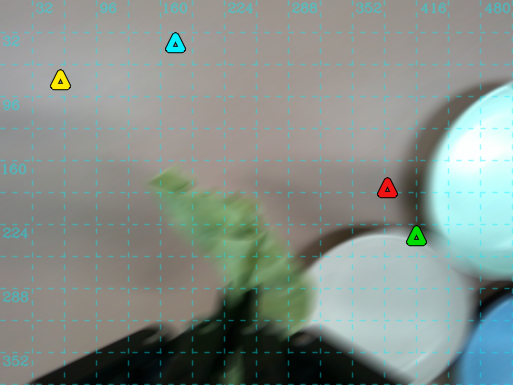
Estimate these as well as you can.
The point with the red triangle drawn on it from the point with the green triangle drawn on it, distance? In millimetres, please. 55
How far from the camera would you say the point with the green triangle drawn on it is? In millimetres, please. 302
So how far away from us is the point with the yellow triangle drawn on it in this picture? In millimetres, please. 279
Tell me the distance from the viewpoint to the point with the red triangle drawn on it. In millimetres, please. 318
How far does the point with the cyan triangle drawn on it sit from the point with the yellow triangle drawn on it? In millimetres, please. 110
